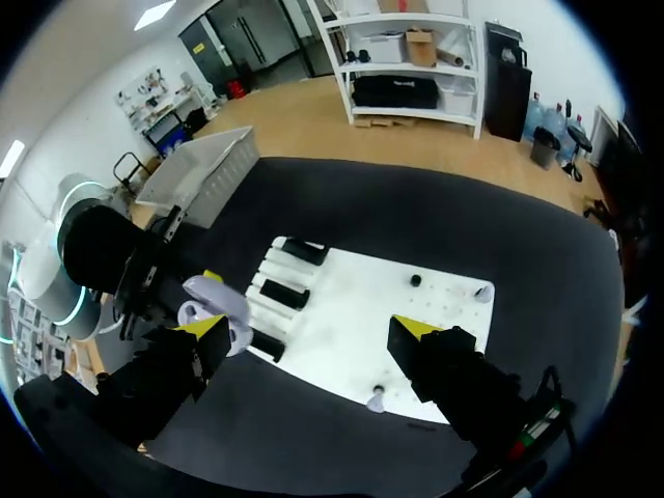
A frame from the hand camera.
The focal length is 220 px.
the board seen at column 364, row 322 distance from lens	0.22 metres
point column 322, row 71 ↔ the board seen at column 364, row 322 distance	3.86 metres
range to point column 400, row 161	1.38 metres
sensor-to-point column 384, row 352 distance	0.20 metres
point column 148, row 199 compared to point column 453, row 114, nearer	Point column 148, row 199
point column 322, row 71 depth	2.79 metres
depth of point column 234, row 217	0.38 metres
